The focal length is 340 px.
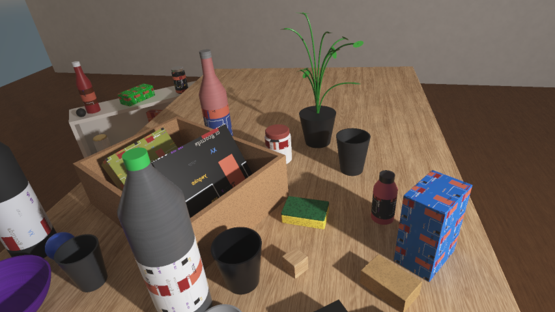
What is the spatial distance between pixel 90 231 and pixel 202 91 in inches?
17.08

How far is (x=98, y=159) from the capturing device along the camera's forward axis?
83.0 cm

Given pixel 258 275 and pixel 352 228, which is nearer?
pixel 258 275

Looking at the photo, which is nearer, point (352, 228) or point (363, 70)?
point (352, 228)

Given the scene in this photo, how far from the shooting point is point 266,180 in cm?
72.9

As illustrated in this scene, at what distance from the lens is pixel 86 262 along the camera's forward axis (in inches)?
23.22

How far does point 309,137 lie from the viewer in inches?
39.14

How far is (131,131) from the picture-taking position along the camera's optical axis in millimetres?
1807

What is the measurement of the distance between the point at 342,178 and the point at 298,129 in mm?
300

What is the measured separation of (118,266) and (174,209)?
330 millimetres

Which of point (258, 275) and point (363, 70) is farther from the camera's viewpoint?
point (363, 70)

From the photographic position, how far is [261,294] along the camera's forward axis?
1.964ft

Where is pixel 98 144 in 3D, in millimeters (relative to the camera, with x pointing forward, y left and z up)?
(1633, 863, 54)

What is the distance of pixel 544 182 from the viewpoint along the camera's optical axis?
2126 mm

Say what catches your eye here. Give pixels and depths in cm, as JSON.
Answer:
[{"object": "box", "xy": [390, 283], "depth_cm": 56.1}, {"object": "block", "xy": [295, 262], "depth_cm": 61.1}, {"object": "bottle", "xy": [213, 96], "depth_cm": 91.0}]

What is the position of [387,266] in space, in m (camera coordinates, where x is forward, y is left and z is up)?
(0.589, -0.190, -0.190)

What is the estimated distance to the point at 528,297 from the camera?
147.8cm

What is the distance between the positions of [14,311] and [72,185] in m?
2.137
